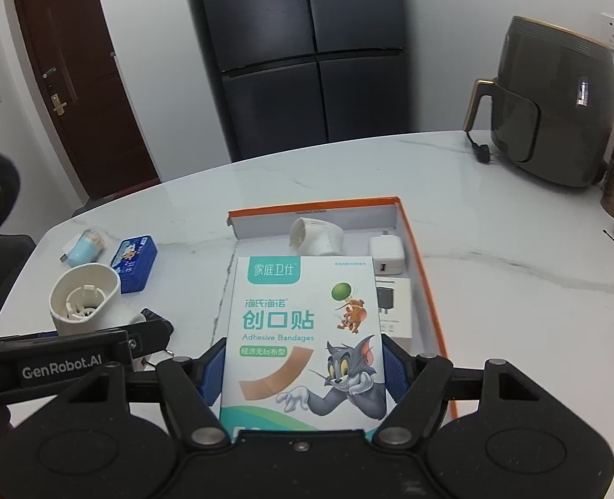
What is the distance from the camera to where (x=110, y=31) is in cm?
88.1

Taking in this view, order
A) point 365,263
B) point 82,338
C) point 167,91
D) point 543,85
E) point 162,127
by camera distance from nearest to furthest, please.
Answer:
point 82,338 < point 365,263 < point 543,85 < point 167,91 < point 162,127

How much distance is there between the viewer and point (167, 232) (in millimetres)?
505

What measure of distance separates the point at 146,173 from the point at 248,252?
7.334ft

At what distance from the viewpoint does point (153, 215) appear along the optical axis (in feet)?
1.819

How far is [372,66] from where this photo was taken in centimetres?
122.9

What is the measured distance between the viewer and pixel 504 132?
1.662 feet

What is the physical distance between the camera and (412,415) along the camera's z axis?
0.203 ft

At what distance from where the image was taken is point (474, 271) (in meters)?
0.360

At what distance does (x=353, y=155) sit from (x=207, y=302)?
40.1 cm

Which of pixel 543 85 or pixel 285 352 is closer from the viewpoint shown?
pixel 285 352

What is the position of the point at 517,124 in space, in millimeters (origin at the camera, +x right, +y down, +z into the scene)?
(378, -231, 456)

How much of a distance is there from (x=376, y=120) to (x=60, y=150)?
2.274 meters

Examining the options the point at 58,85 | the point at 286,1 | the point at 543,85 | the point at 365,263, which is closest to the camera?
the point at 365,263

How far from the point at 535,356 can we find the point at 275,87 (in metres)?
1.312

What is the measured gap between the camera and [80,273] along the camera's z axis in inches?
6.46

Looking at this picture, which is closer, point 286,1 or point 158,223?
point 158,223

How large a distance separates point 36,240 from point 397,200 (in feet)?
7.464

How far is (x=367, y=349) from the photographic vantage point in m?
0.119

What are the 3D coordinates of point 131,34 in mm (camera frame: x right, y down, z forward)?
(-686, -870, 921)

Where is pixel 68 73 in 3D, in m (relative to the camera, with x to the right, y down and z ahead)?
(-1.695, -1.301, 1.560)

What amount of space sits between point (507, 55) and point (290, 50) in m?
0.956

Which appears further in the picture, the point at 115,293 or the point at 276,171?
the point at 276,171
